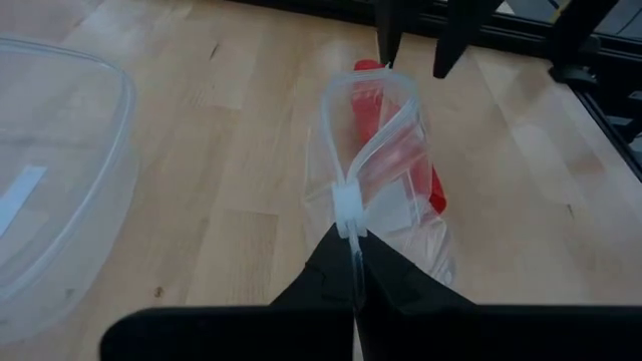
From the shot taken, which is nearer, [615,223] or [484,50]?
[615,223]

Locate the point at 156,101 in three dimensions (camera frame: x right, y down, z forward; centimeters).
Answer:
(-13.7, -6.7, 26.5)

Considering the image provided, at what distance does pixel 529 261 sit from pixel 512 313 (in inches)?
9.19

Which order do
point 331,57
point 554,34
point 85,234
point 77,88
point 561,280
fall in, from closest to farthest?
point 85,234 < point 561,280 < point 77,88 < point 331,57 < point 554,34

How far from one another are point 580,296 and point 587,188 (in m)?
0.12

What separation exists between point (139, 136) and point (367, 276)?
22.6 centimetres

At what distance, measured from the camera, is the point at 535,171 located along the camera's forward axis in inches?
11.37

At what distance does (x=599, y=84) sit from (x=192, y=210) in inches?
21.52

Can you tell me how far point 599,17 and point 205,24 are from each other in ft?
1.52

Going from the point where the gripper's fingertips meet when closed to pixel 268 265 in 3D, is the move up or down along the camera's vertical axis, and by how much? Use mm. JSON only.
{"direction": "down", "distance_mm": 30}

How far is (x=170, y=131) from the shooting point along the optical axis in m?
0.25

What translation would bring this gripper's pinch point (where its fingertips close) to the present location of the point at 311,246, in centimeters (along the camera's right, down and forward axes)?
(-1.8, 2.1, 9.7)

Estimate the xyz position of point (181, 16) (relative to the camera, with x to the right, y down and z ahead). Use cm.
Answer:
(-15.5, -18.2, 35.1)

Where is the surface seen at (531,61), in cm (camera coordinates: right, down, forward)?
(27.5, -16.1, 42.4)

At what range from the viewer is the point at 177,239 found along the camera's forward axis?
19.5 centimetres

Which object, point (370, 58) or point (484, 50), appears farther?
point (484, 50)

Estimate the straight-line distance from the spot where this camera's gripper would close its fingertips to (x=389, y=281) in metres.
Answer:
0.04

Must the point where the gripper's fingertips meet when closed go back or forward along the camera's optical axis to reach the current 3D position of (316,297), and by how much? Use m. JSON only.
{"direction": "back", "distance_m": 0.049}

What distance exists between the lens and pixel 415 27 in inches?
16.15

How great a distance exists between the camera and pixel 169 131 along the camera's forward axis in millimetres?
248

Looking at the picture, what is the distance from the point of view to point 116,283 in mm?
174

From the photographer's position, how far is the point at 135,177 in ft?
0.71

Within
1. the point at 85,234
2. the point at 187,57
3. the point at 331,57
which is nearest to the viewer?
the point at 85,234

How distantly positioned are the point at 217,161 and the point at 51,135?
0.12m

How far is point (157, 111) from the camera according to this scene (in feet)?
0.85

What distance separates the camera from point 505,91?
367 mm

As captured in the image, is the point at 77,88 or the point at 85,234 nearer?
the point at 85,234
